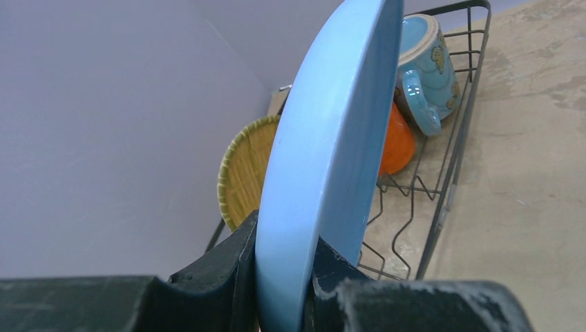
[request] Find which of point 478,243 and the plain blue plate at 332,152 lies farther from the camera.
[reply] Point 478,243, I'd say.
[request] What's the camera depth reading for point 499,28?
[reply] Looks like 448mm.
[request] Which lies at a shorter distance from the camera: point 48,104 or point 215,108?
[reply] Point 48,104 is closer to the camera.
